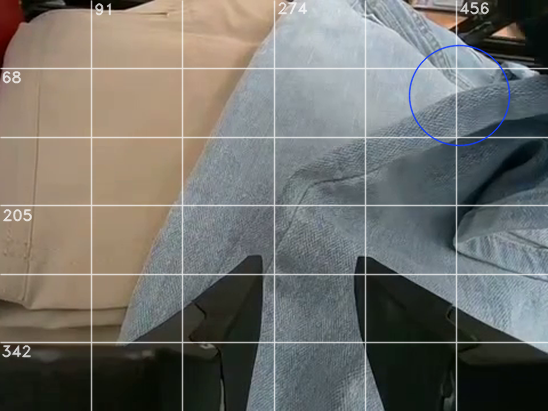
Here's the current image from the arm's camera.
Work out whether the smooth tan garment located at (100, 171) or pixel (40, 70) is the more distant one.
pixel (40, 70)
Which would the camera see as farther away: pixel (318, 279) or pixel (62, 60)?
pixel (62, 60)
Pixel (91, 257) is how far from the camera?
13.6 centimetres
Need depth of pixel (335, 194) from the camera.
16.1 centimetres
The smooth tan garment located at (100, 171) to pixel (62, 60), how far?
8.9 centimetres
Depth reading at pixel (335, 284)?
14.5 centimetres
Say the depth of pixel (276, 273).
14.4 centimetres
